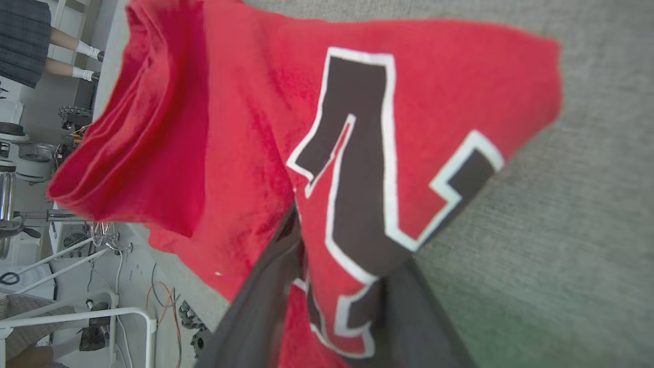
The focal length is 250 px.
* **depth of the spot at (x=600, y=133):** 7 cm
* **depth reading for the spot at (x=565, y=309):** 7 cm
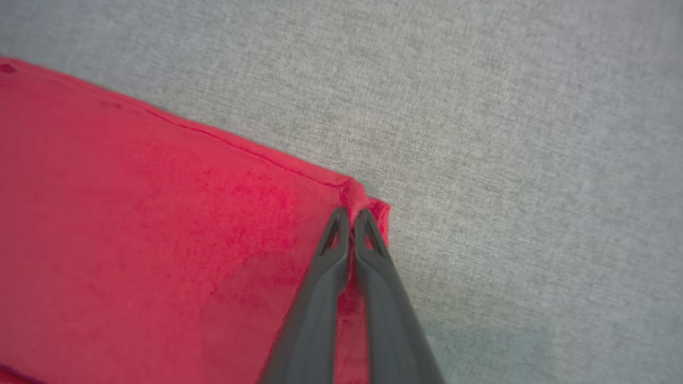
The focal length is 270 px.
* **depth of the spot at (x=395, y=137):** 11 cm
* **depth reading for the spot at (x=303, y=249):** 11 cm
